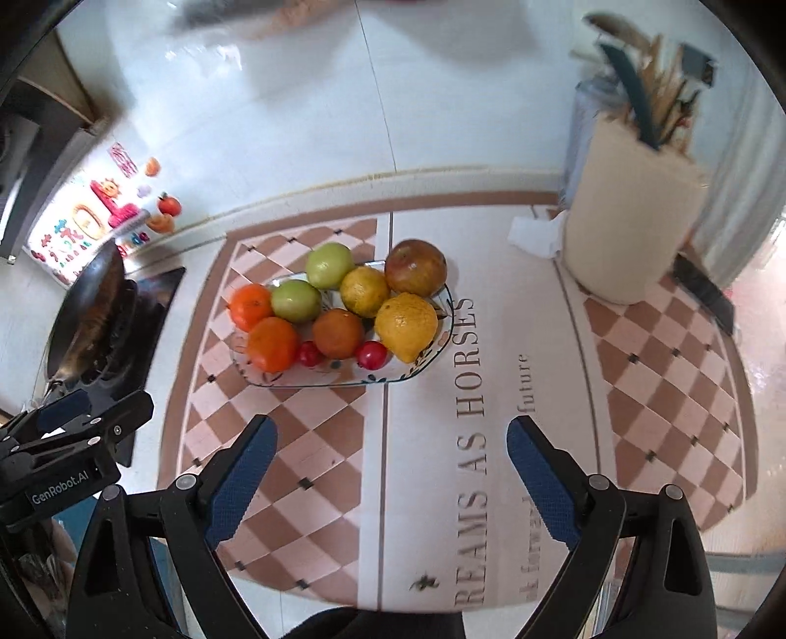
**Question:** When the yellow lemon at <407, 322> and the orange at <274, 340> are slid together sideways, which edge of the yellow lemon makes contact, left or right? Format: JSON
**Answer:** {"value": "left"}

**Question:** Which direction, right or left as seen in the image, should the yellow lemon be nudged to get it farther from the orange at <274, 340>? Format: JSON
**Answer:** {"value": "right"}

